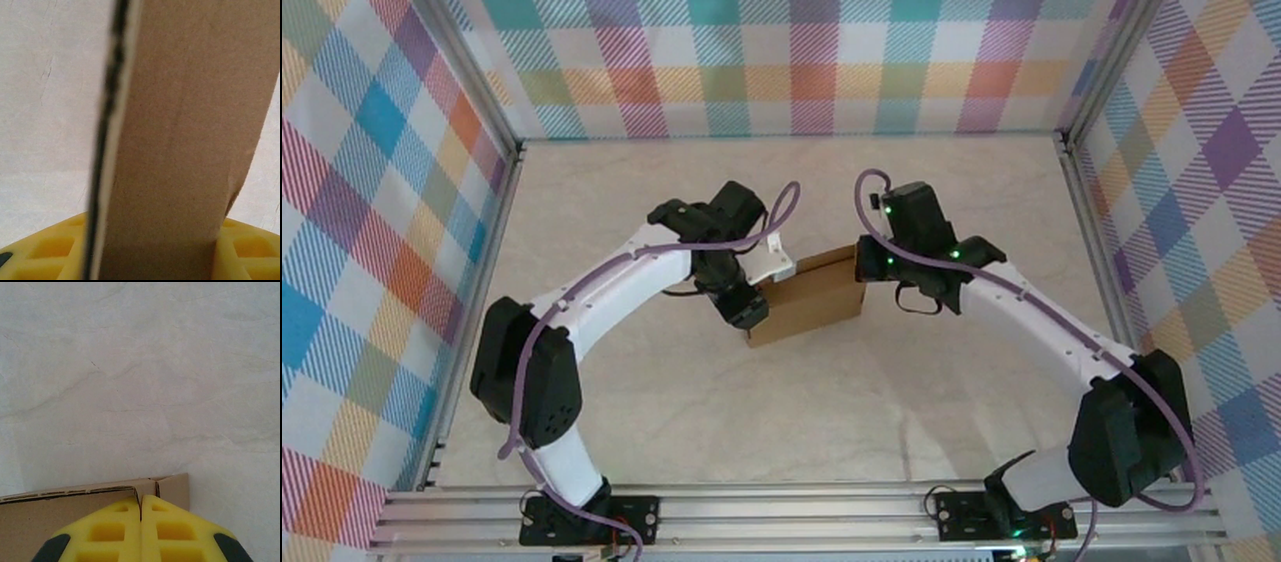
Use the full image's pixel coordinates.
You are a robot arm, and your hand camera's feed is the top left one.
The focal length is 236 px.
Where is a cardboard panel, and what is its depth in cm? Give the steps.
Location: (188, 142)
Endpoints: (124, 123), (256, 145)
Span in pixels = sqrt((256 - 124)^2 + (145 - 123)^2) = 134 px
True span ≈ 3.5 cm
Depth = focal length * true span / span in pixels = 236 * 3.5 / 134 = 6.2 cm
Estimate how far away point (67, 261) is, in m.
0.059
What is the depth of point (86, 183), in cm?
20.6
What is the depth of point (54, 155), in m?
0.200
